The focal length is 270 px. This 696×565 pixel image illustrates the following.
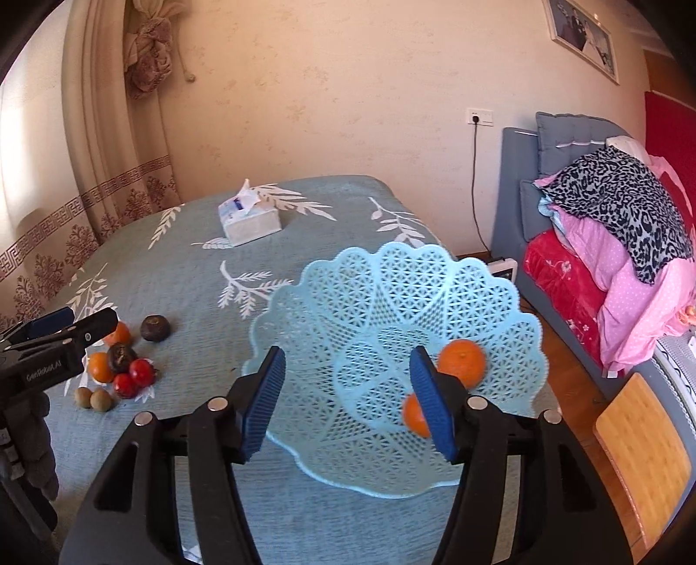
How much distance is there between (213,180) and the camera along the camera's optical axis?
1066mm

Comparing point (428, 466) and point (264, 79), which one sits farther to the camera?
point (264, 79)

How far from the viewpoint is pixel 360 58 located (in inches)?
33.75

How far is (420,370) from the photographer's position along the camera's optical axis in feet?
0.332

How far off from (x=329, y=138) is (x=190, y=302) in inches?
40.07

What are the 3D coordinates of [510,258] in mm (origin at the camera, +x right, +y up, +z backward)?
(879, 141, -1225)

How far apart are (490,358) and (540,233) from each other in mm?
1326

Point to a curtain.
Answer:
(100, 131)

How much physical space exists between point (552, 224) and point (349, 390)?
139.2 centimetres

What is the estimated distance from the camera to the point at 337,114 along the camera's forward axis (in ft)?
3.291

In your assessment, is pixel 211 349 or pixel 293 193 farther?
pixel 293 193

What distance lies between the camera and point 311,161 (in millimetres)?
1108

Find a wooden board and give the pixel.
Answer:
[644, 452]

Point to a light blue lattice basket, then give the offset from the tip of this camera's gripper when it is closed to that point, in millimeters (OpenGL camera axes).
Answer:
(392,304), offset (45, 18, -127)

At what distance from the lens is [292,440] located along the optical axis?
0.137m

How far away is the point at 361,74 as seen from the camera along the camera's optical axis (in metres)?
0.905

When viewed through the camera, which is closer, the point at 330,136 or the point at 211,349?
the point at 211,349

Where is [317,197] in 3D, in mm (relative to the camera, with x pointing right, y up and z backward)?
(-57, 182, -534)

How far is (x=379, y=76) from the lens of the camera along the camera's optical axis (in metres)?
0.916

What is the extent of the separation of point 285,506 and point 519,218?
5.022 ft
